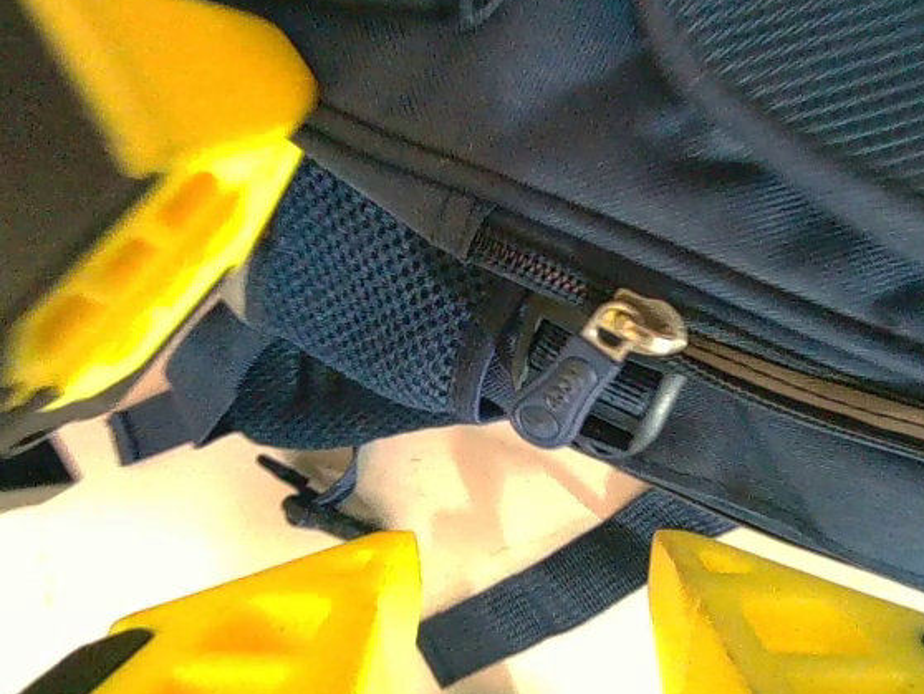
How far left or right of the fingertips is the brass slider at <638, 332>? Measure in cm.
right: 1.7
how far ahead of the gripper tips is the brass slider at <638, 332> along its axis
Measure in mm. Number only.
28
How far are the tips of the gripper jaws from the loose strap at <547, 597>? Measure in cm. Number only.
14.1
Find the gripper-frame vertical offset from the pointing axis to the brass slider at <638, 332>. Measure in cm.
up: 2.4
